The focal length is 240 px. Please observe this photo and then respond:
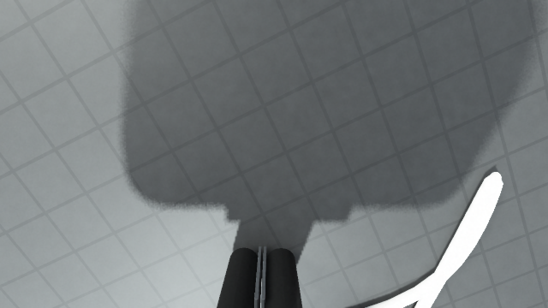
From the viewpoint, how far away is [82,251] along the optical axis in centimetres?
10.9

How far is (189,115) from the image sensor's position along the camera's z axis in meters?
0.096

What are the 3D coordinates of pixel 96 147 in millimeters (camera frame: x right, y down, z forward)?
(-72, -3, 98)

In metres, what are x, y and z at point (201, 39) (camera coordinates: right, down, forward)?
(-0.027, -0.043, 0.090)

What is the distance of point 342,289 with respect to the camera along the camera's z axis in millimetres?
116

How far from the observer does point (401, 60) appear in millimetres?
93

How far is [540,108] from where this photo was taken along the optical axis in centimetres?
9.8

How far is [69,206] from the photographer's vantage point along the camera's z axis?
0.104 m

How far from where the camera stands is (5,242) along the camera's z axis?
10.7 cm

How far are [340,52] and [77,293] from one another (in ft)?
0.522

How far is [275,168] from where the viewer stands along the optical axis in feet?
0.334

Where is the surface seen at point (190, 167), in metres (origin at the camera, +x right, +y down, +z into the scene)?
(-0.035, 0.006, 0.101)

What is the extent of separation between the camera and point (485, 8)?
0.294 ft
